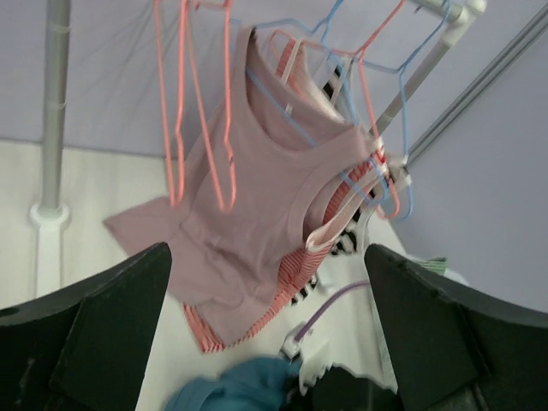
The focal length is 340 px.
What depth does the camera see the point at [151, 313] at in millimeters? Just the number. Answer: 126
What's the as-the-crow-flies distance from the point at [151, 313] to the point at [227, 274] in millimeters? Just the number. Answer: 503
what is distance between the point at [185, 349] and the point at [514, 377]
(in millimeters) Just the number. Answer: 547
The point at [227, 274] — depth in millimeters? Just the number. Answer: 621
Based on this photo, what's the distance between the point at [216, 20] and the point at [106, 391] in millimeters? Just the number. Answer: 598
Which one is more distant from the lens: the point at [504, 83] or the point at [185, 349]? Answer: point at [504, 83]
